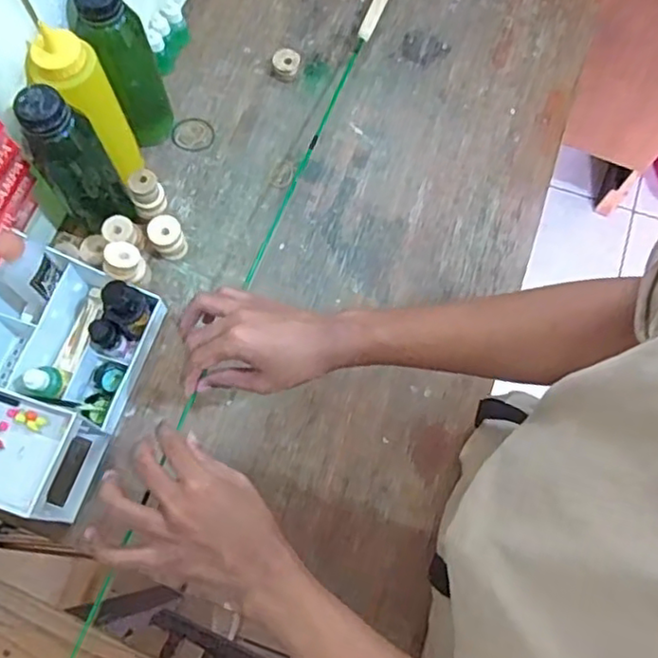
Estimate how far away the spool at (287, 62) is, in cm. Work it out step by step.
Opposite edges: (285, 47), (285, 81)
True size ≈ 4.0 cm
Size in pixels = 81 − 47 = 34 px
Focal length ≈ 640 px
Depth = focal length × true size / size in pixels = 640 × 4.0 / 34 = 75.3 cm
